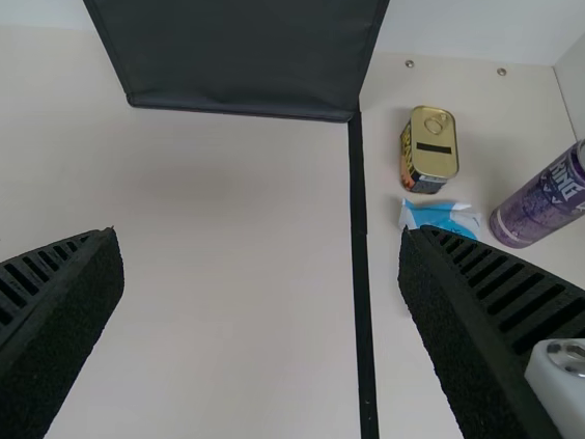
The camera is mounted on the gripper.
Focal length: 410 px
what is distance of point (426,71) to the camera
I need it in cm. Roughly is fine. Around 59 cm.
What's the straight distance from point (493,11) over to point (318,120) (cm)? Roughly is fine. I'd say 28 cm.
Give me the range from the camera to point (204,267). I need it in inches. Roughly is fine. Approximately 17 in.
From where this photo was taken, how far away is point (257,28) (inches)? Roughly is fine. Approximately 16 in.
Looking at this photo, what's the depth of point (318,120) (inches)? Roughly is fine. Roughly 21 in.
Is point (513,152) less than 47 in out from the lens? yes
